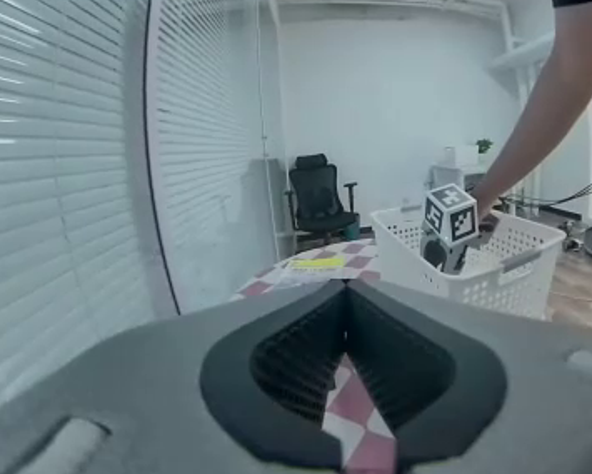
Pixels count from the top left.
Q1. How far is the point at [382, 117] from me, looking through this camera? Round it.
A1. 2.6 meters

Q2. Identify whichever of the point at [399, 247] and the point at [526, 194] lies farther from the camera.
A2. the point at [526, 194]

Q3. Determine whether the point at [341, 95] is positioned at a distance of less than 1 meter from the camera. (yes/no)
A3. no

